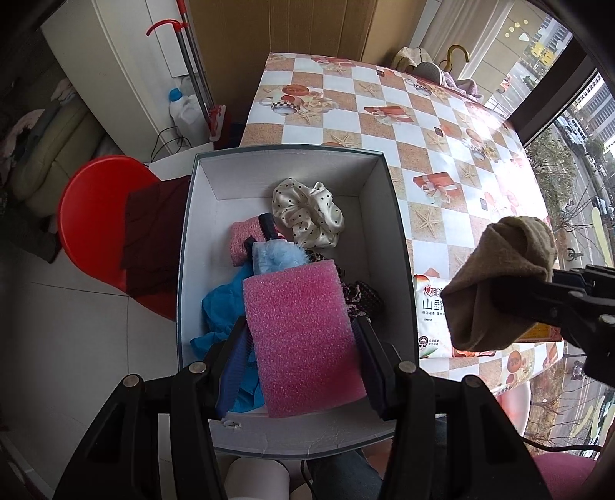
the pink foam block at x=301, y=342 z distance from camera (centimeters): 10.0
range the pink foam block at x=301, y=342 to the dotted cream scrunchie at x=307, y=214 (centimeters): 19.3
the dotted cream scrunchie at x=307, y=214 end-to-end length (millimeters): 102
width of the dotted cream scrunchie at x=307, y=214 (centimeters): 6.5
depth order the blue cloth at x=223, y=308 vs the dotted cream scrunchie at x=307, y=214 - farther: dotted cream scrunchie
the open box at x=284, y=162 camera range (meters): 0.244
